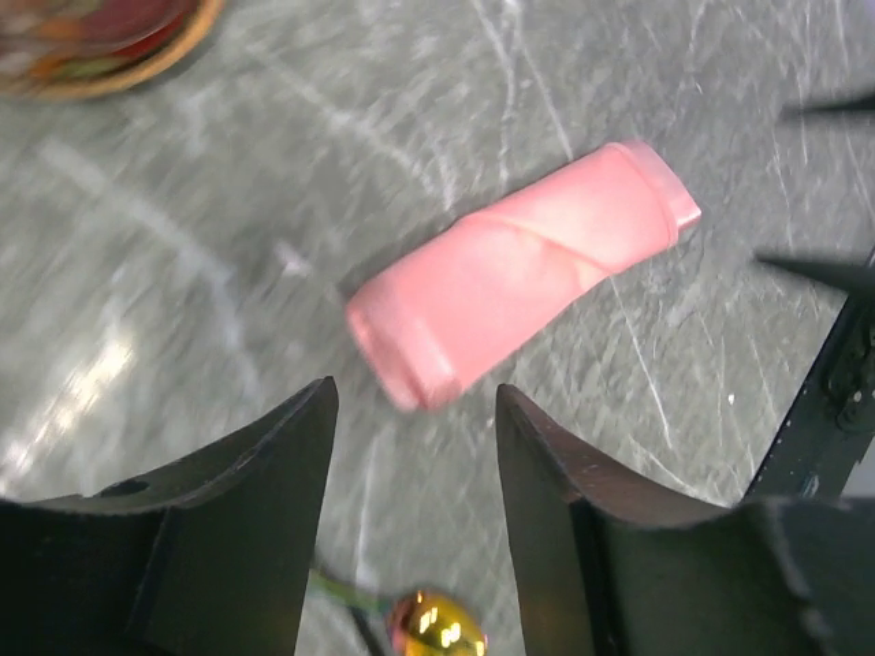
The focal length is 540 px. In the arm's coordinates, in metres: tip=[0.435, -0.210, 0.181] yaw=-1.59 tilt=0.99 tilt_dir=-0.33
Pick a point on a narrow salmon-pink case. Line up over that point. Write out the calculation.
Narrow salmon-pink case: pixel (520, 274)
Going straight down, the gripper lands at: (299, 371)
Error right in the picture ≈ 0.125 m
Error up in the picture ≈ 0.059 m
Picture right, in the arm's axes = (cos(yaw), sin(yaw)) = (cos(-1.59), sin(-1.59)) = (-0.019, -1.000)
Picture up, in the arm's axes = (-sin(yaw), cos(yaw)) = (1.000, -0.019)
Move = error right × picture right + error up × picture up = 0.125 × (-0.019, -1.000) + 0.059 × (1.000, -0.019) = (0.057, -0.126) m
Target = tip + move = (0.435, -0.210) + (0.057, -0.126) = (0.492, -0.336) m
Length of the move = √(0.057² + (-0.126)²) = 0.138 m
Lined up to begin with (within 0.02 m)? 0.138 ≥ 0.02, so no
